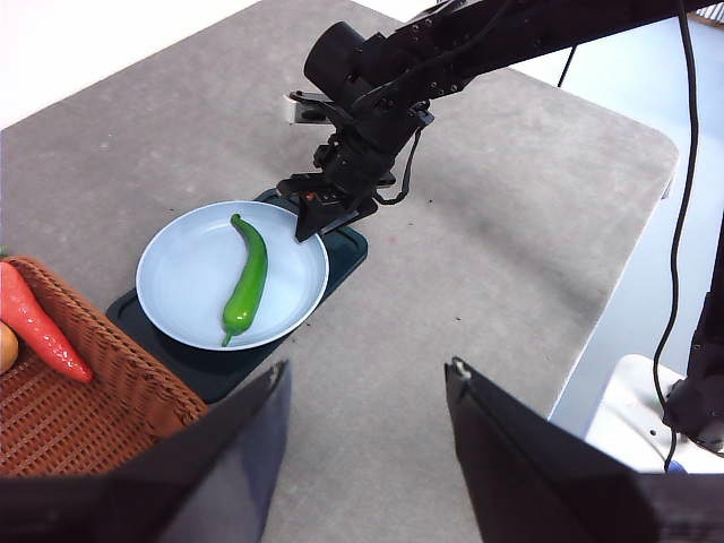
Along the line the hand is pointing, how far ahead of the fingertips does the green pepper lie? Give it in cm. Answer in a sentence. Depth-wise, along the approach, the green pepper lies in front of the fingers by 36.2 centimeters.
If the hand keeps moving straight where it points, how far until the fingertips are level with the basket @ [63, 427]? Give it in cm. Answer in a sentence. The remaining forward travel before the fingers are even with the basket is 26.5 centimeters.
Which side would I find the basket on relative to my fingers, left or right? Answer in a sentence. To bring the tool in line with the basket, nudge it left.
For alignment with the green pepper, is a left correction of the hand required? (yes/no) Yes
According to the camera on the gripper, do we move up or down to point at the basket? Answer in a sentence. In the wrist camera image, pointing straight at the basket requires the gripper to move down.
